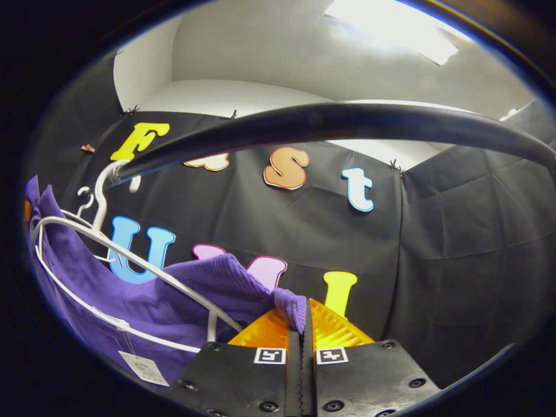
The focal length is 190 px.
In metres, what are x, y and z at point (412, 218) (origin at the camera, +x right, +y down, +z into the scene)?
(0.739, 0.056, 0.831)

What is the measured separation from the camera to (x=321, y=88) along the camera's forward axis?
1684mm

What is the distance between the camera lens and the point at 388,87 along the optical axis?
4.367ft

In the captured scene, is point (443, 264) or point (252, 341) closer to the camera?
point (252, 341)

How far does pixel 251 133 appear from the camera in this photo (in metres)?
0.063

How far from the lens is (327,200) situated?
0.809 metres

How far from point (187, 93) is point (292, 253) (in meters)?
2.032

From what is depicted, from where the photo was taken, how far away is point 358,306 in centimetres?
63.2

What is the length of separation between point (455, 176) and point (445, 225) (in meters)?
0.315

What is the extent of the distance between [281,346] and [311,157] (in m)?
0.933

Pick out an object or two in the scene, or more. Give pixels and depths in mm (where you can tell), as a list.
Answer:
- paper tag (145, 368)
- black rail (333, 124): 52 mm
- white hanger (126, 252)

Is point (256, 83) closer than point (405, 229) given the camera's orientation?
No

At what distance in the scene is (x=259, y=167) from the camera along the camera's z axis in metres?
0.811

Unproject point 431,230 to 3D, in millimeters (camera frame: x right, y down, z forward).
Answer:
(753, 119, 677)

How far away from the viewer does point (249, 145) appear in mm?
68

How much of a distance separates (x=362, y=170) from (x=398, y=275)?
68.0cm

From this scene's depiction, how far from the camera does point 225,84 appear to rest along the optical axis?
65.02 inches

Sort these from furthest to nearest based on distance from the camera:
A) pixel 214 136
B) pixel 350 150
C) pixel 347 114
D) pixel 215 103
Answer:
pixel 215 103, pixel 350 150, pixel 214 136, pixel 347 114
